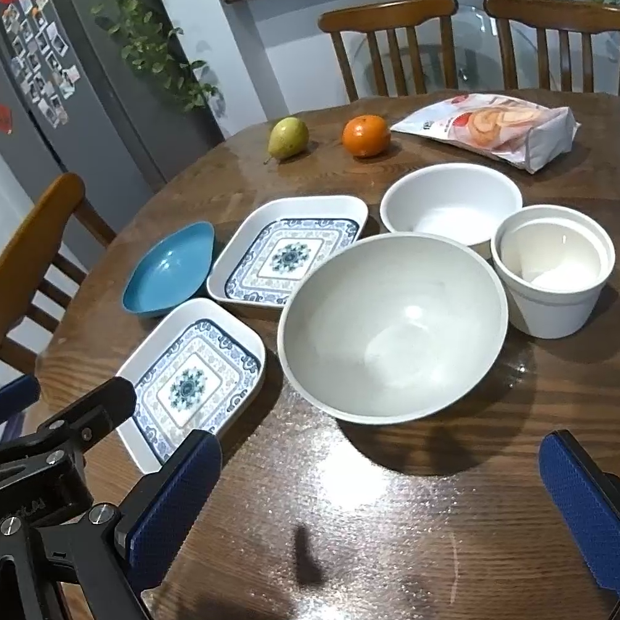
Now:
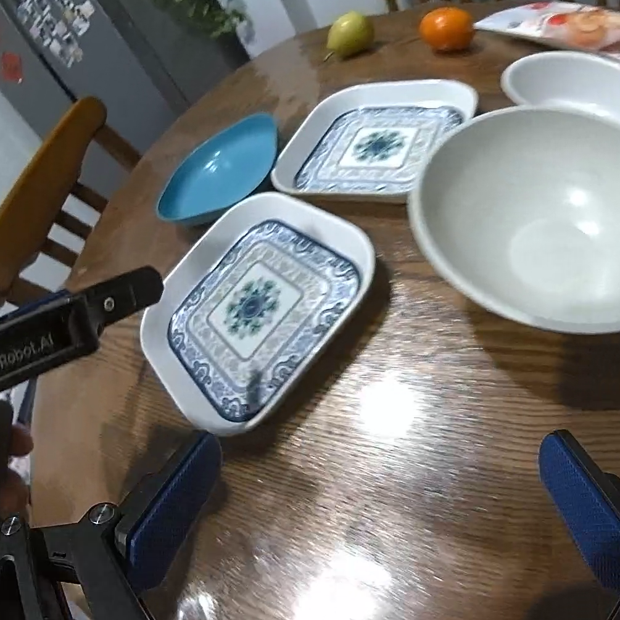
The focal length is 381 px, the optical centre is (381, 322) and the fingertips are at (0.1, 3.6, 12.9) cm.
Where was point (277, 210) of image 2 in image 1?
[209, 312]
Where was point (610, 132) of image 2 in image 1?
[452, 250]
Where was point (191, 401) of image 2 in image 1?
[143, 455]
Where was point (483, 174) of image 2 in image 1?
[346, 295]
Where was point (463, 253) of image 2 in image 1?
[323, 360]
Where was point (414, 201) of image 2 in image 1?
[280, 327]
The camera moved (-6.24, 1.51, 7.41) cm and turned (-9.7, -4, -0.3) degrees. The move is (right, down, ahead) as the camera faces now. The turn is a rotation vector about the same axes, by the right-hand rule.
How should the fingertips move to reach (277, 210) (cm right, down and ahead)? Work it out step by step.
Same point in image 1: (209, 312)
Lens distortion: too large to triangulate
Depth by eye ~ 26.3 cm
Right of the camera ~ -7.6 cm
Down from the camera ~ -8.2 cm
From the fingertips = (right, down, depth) - fingertips = (-7.6, -8.2, 26.3) - (0.1, 3.6, 12.9) = (-7.7, -11.8, 13.4) cm
If I closed now, would that point be between the fingertips? no
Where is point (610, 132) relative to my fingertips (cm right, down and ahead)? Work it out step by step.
Same point in image 1: (452, 250)
Lens distortion: too large to triangulate
Depth by eye ~ 16.3 cm
Right of the camera ~ 12.6 cm
Down from the camera ~ -10.4 cm
From the fingertips = (right, down, depth) - fingertips = (12.6, -10.4, 16.3) - (0.1, 3.6, 12.9) = (12.5, -14.0, 3.4) cm
If I closed now, would that point be between the fingertips? no
